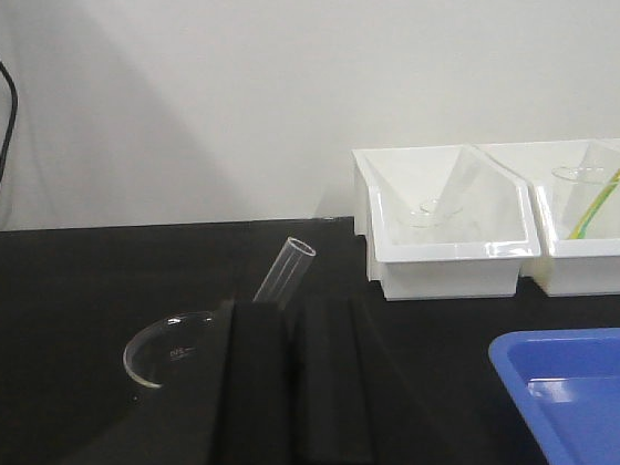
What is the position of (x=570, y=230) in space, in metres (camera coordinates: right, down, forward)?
(0.288, -0.002, 0.629)

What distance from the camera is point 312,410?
0.081m

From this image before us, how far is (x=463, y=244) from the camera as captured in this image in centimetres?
53.1

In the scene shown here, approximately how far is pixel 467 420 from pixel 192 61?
561 mm

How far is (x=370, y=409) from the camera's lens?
82 mm

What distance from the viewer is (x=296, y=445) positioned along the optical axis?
2.93 inches

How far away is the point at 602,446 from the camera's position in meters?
0.380

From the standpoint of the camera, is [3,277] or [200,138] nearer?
[3,277]

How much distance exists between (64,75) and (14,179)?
172mm

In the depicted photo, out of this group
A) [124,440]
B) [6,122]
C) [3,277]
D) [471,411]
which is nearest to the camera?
[124,440]

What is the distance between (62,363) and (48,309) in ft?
0.371

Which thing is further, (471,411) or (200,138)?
(200,138)

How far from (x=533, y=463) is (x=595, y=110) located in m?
0.569

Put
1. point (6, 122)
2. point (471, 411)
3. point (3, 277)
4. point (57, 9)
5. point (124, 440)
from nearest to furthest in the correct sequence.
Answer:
point (124, 440) < point (471, 411) < point (3, 277) < point (57, 9) < point (6, 122)

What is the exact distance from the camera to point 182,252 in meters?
0.704

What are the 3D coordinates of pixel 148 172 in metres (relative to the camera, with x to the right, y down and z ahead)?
(-0.233, -0.086, 0.785)

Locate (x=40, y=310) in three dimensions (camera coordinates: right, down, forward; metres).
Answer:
(-0.283, 0.082, 0.578)

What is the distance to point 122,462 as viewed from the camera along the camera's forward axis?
6.6 cm

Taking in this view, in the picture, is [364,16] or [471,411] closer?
[471,411]

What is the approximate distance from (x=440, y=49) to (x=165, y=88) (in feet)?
1.237

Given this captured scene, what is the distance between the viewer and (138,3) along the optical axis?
0.708 m

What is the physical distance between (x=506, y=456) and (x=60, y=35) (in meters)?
0.704

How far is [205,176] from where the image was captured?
31.09 inches
